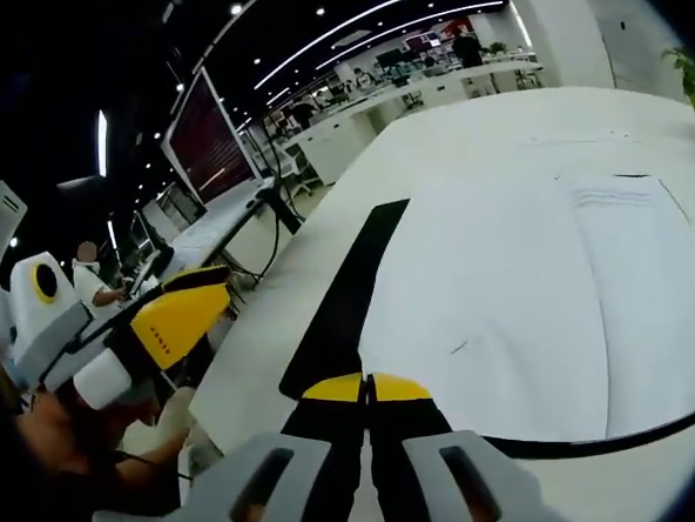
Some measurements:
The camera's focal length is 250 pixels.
the surface at x=514, y=233 or the surface at x=263, y=155 farther away ... the surface at x=263, y=155
farther item, the surface at x=377, y=226 vs the surface at x=326, y=62 ... the surface at x=326, y=62
the surface at x=540, y=383 vs the surface at x=330, y=283 nearer ... the surface at x=540, y=383
camera-to-surface at x=366, y=128 distance ... 247 cm
the surface at x=366, y=128 ↔ the surface at x=330, y=283 distance ... 263 cm
